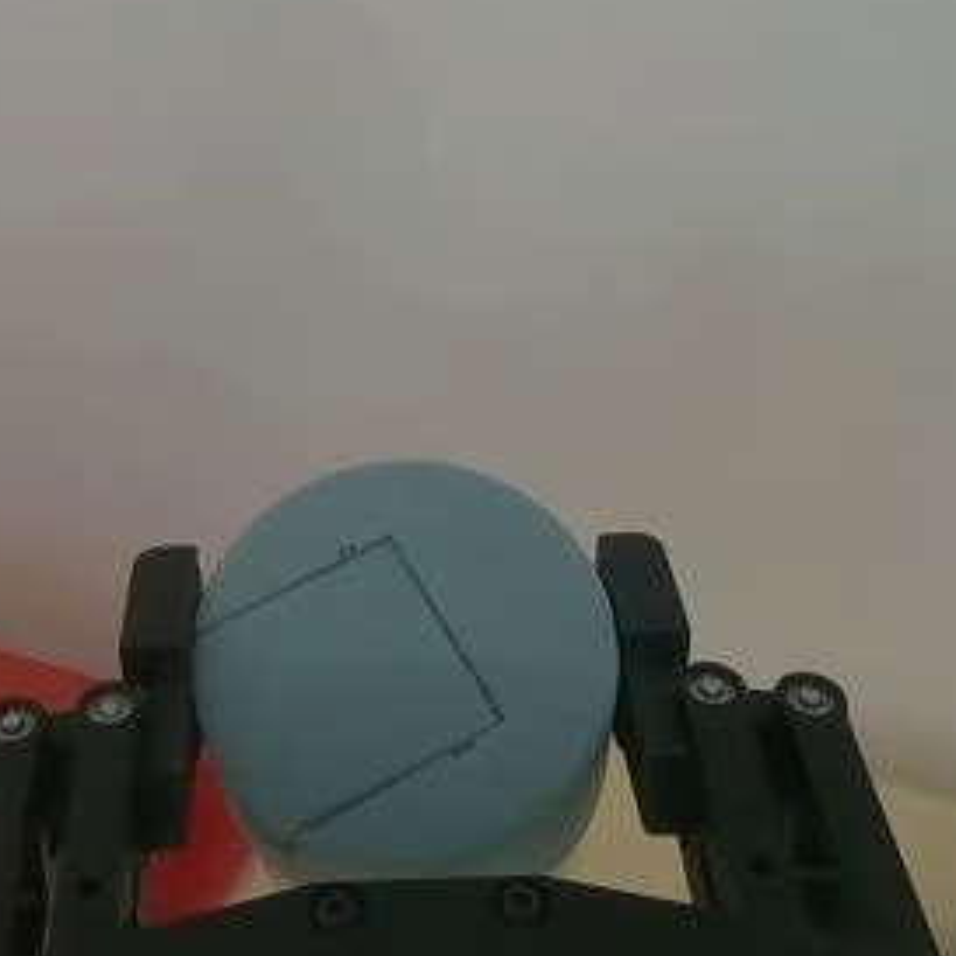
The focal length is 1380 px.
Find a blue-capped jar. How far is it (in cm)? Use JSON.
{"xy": [390, 670], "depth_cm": 14.9}
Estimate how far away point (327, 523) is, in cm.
15.9
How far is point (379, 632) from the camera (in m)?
0.150
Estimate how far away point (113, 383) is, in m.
0.441
